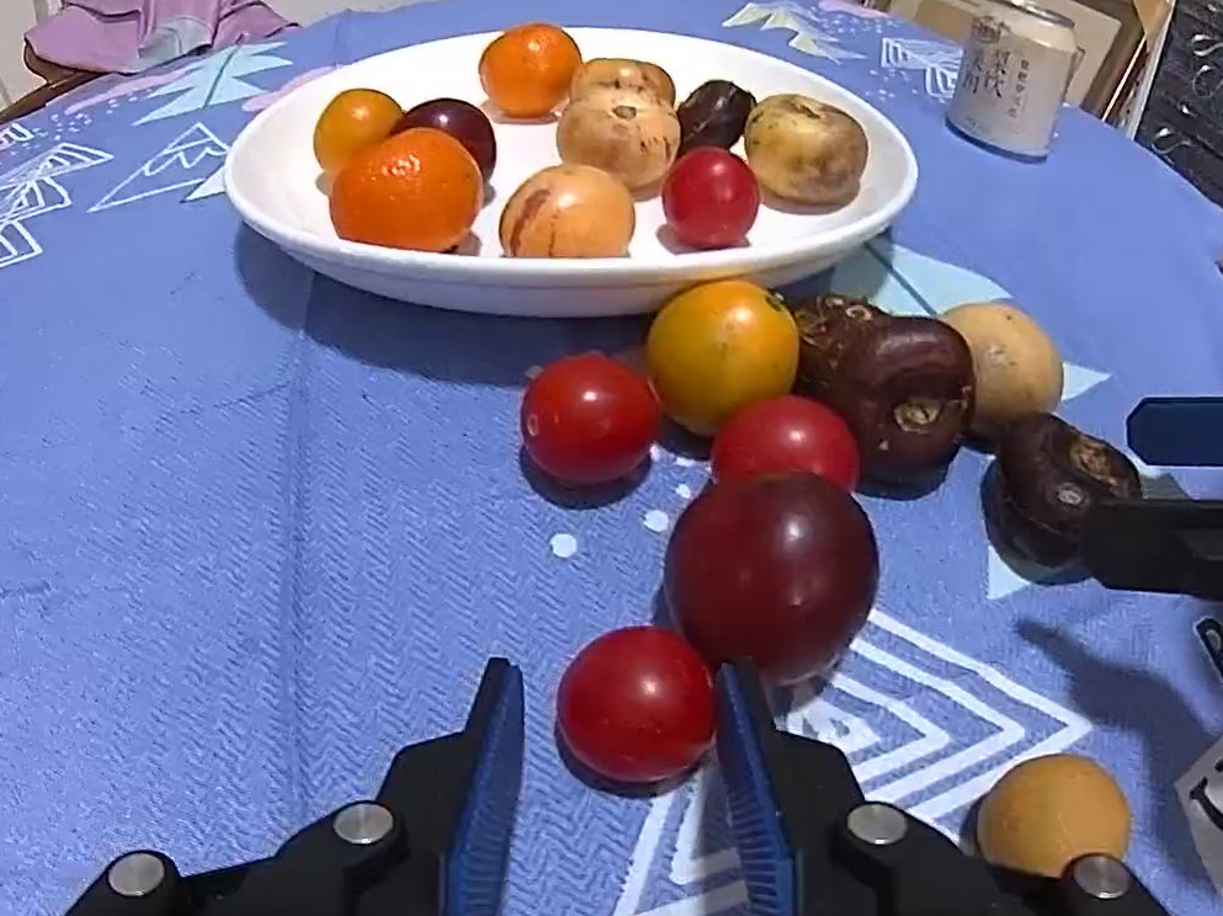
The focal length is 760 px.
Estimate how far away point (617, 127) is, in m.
0.240
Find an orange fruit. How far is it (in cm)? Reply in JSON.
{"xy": [413, 193], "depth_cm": 19.5}
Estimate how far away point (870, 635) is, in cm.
15.3
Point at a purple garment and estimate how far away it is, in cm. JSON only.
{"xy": [152, 21], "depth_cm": 75.3}
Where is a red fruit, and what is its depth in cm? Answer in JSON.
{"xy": [638, 709], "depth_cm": 12.0}
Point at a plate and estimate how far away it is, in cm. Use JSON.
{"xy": [275, 181], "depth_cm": 24.0}
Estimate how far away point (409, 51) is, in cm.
31.2
